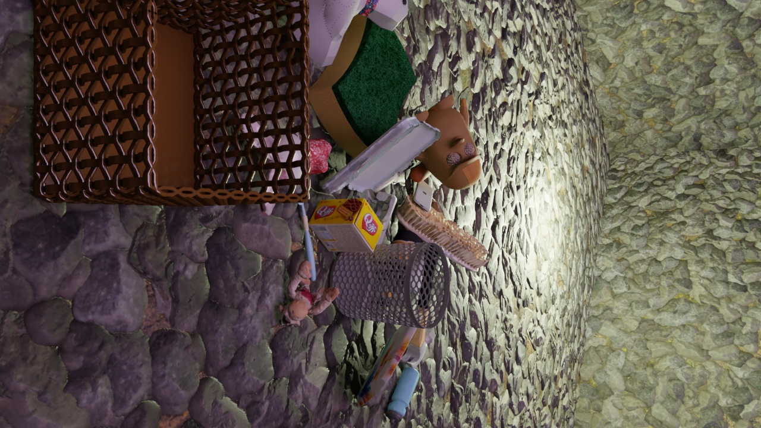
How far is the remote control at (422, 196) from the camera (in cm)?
126.7
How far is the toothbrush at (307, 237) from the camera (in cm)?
96.9
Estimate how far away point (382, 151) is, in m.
0.994
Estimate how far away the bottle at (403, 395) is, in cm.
121.4
